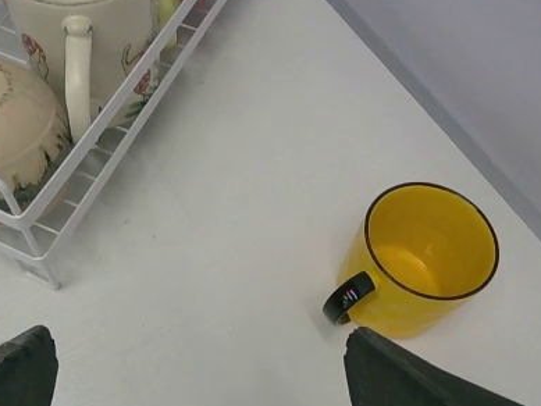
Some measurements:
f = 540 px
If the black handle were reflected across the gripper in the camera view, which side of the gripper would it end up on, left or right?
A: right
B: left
B
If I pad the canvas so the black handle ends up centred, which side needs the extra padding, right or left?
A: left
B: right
B
